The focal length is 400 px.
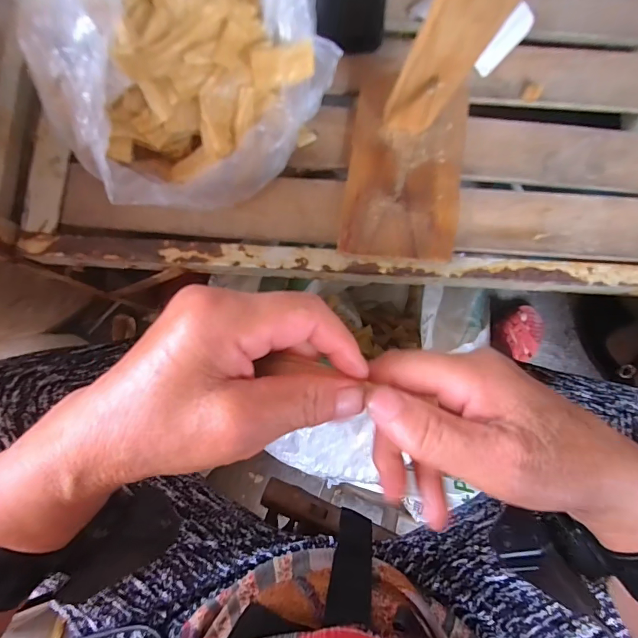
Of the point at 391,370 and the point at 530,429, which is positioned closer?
the point at 530,429

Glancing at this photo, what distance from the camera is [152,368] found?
0.142m

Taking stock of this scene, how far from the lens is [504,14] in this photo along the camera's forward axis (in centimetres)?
22.2

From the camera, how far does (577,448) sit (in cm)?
16.0

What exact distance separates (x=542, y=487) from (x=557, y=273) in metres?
0.272

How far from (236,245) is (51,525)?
0.820 feet

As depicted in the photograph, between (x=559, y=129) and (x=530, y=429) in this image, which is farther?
(x=559, y=129)

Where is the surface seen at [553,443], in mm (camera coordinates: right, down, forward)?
(92, 49, 156)

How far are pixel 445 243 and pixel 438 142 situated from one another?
94 mm

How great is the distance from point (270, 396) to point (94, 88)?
0.249 meters

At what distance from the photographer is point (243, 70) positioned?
31.4cm

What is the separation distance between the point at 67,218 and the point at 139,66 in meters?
0.147

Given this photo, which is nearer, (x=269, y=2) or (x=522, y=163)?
(x=269, y=2)

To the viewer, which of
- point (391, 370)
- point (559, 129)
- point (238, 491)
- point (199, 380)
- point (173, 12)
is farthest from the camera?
point (238, 491)

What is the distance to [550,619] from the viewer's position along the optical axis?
0.308 metres

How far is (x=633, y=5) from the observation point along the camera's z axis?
413 millimetres

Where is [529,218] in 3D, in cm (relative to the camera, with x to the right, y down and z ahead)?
(19.5, -9.3, 36.8)

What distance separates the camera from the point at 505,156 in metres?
0.371

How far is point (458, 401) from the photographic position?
0.562ft

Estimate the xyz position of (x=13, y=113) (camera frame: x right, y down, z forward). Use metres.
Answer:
(-0.269, -0.181, 0.350)

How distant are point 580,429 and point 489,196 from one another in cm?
26.0

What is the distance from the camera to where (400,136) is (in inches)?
14.16

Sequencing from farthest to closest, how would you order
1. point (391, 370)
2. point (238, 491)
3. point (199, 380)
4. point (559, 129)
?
point (238, 491), point (559, 129), point (391, 370), point (199, 380)
